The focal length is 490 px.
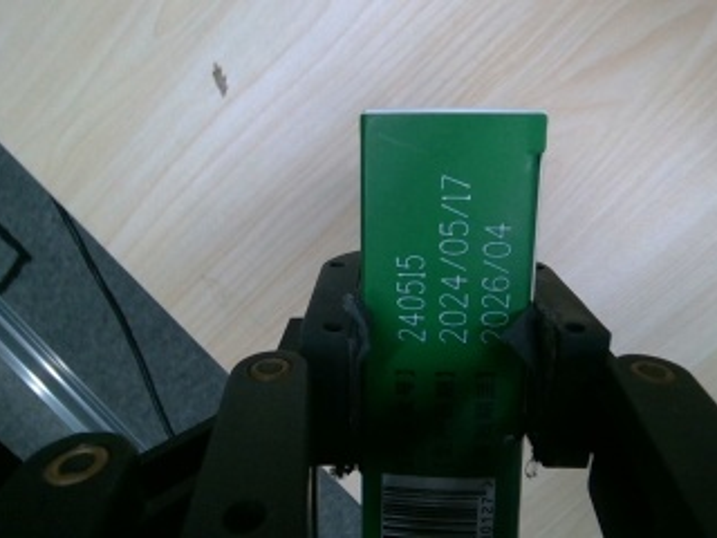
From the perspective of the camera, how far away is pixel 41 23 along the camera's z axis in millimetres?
261

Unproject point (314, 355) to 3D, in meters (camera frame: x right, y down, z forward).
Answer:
(-0.007, 0.014, 0.079)

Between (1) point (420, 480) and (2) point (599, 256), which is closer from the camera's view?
(1) point (420, 480)

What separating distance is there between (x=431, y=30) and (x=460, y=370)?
19.9 centimetres

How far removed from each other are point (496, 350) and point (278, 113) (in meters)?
0.201

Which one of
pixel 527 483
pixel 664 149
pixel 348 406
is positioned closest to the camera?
pixel 348 406

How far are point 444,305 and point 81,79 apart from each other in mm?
262

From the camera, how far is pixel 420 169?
8.0 cm

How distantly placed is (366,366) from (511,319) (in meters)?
0.027

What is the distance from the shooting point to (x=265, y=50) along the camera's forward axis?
246 millimetres

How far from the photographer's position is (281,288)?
26.6 centimetres

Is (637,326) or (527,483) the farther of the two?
(527,483)

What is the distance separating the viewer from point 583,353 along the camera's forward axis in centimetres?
7.5

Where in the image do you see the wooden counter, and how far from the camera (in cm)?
(677, 202), 22.8 cm

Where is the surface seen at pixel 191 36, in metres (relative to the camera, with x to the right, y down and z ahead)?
(-0.084, -0.117, 0.250)

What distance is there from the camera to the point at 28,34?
0.263 metres

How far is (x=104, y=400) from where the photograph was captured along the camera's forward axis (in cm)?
105.2

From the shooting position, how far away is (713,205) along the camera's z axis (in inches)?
8.89

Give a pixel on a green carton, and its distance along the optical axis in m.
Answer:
(451, 258), 0.083 m
